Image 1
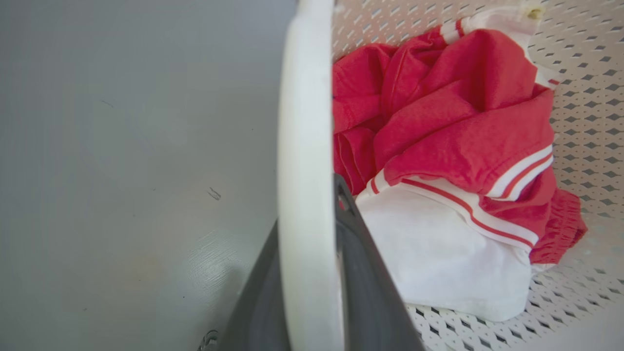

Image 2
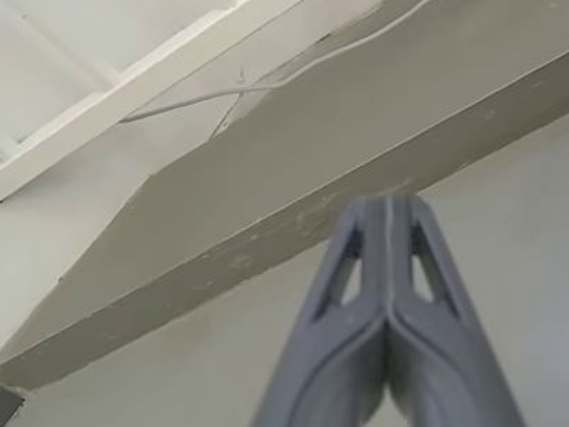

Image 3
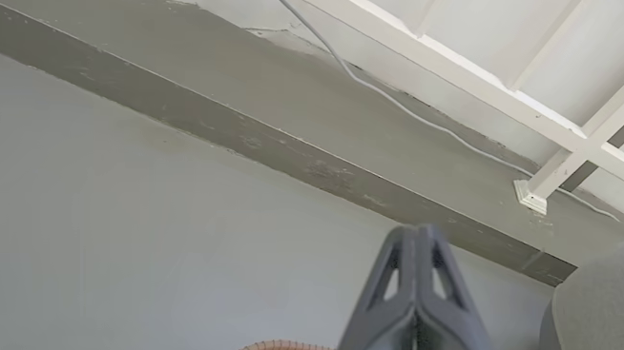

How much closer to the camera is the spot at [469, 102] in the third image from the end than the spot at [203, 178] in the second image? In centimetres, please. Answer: 86.0 centimetres
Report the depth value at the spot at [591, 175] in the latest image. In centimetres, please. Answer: 104.7 centimetres
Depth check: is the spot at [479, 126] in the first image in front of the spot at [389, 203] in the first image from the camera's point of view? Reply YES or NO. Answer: YES
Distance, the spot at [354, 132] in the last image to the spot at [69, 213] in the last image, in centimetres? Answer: 43.6 centimetres
